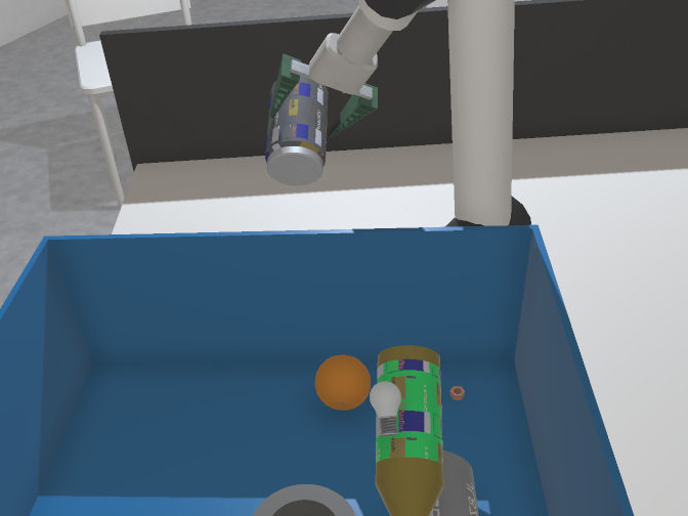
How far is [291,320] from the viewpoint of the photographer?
94.8cm

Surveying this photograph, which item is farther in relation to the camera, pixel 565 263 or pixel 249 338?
pixel 565 263

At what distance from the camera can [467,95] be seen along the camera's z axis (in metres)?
0.836

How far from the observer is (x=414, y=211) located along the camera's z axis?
4.212 ft

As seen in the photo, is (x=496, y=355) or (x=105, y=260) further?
(x=496, y=355)

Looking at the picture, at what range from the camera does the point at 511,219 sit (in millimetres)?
951

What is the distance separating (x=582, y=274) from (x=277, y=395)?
0.509 meters

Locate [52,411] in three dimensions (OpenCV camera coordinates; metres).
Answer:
(-0.361, 0.190, 0.881)

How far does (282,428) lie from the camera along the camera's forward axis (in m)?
0.905

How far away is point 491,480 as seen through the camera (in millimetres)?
834

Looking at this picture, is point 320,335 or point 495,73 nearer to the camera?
point 495,73

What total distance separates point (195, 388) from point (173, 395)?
3.0 centimetres

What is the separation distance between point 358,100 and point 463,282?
302 millimetres

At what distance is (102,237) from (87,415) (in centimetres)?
24.2

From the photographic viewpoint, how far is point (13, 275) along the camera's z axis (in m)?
2.223

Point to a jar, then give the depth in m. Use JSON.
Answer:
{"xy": [298, 135], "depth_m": 1.026}

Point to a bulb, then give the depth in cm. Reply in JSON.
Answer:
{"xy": [386, 405], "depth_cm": 69.6}

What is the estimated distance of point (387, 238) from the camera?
863 millimetres

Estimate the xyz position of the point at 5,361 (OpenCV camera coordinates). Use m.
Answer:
(-0.367, 0.113, 0.770)
